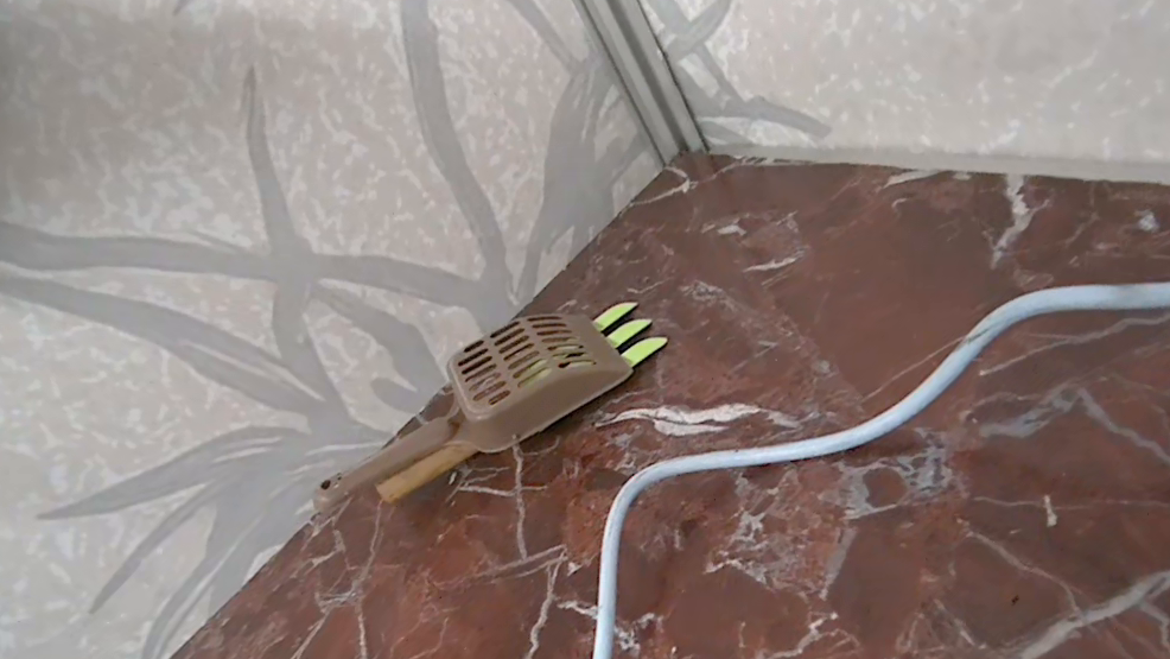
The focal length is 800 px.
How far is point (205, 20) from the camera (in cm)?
48.8
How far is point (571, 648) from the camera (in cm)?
35.2
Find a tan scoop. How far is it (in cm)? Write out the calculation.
Pixel: (525, 373)
Opposite edges: (320, 485), (603, 334)
Size in the image = sqrt((603 - 320)**2 + (485 - 334)**2) = 321 px
Actual size ~ 18.8 cm
Depth = focal length * actual size / size in the image = 800 * 18.8 / 321 = 46.9 cm
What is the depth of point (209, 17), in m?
0.489
